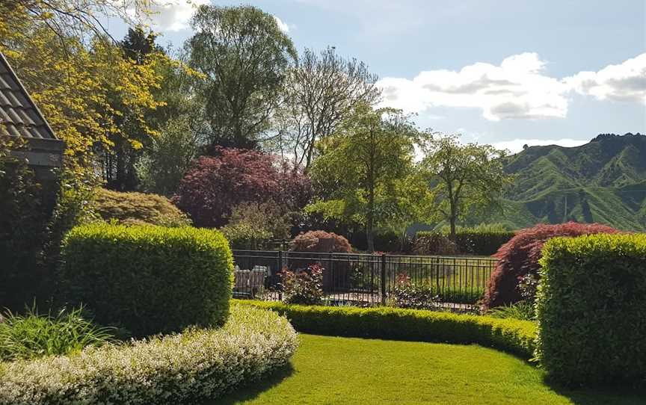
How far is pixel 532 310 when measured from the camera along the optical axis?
9.95 meters

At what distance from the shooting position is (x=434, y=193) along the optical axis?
3347 centimetres

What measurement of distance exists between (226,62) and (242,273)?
2570 cm

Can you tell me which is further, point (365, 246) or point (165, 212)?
point (365, 246)

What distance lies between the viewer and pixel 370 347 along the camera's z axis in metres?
9.56

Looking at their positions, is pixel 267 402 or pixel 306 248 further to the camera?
pixel 306 248

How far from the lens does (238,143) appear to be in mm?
35875

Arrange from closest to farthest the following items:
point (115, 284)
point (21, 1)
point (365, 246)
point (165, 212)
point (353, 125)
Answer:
point (115, 284) < point (21, 1) < point (165, 212) < point (353, 125) < point (365, 246)

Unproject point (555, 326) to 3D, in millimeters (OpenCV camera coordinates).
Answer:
(2925, 1563, 6969)

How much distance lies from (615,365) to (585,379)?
430 mm

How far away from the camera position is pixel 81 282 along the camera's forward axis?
7.64 m

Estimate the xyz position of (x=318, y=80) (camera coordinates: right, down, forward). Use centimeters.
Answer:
(-33, -832, 3778)

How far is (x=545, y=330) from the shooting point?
7152 mm

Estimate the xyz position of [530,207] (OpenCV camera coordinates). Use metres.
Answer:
(28.84, 0.68, 77.12)

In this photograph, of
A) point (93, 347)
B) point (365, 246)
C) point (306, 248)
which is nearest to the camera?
point (93, 347)

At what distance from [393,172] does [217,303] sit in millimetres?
18696

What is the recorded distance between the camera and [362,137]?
25.0 meters

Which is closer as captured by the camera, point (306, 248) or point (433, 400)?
point (433, 400)

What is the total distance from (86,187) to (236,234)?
377 inches

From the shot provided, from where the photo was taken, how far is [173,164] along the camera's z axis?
34.3 m

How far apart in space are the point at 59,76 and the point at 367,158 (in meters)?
14.2

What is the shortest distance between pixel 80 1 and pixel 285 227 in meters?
11.1

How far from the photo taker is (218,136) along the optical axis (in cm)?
3681
